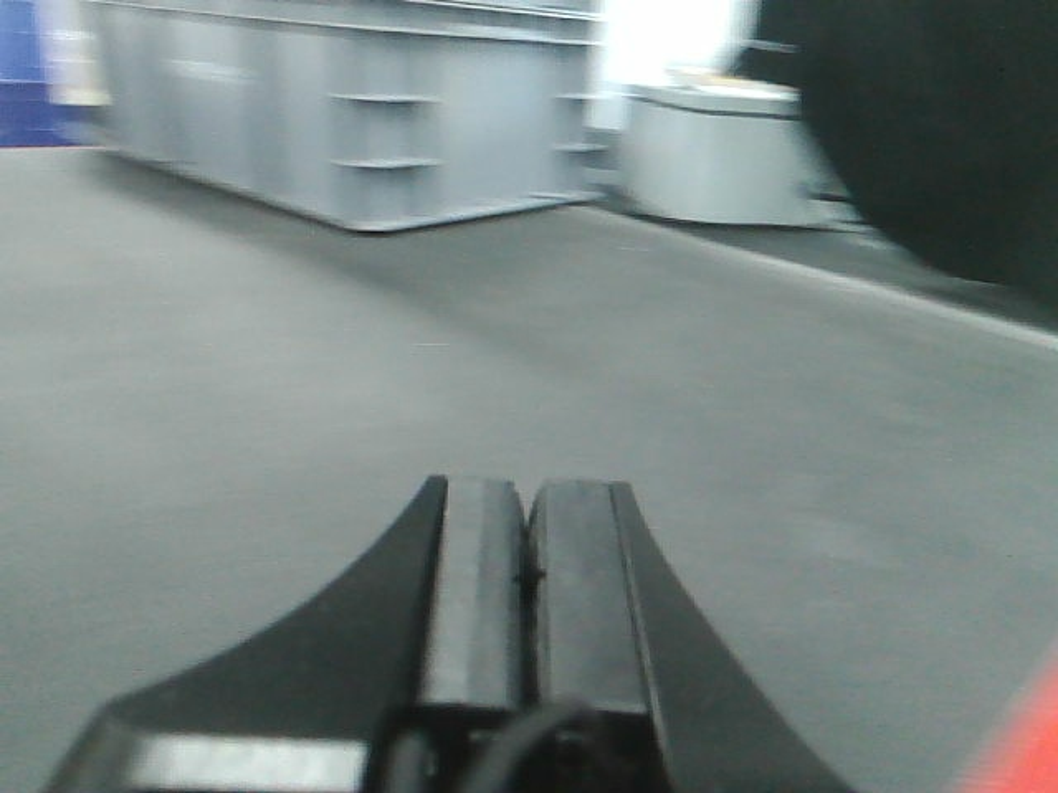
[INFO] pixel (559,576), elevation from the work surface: 155 millimeters
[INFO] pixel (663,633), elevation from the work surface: 156 millimeters
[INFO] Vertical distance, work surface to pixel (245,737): 161 millimeters
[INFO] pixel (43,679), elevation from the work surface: 0 millimeters
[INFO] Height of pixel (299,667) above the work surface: 157 millimeters
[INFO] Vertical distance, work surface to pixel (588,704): 156 millimeters
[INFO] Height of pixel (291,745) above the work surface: 161 millimeters
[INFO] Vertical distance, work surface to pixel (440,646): 154 millimeters
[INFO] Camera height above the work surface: 209 millimeters
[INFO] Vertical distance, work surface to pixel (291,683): 158 millimeters
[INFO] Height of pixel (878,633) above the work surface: 0 millimeters
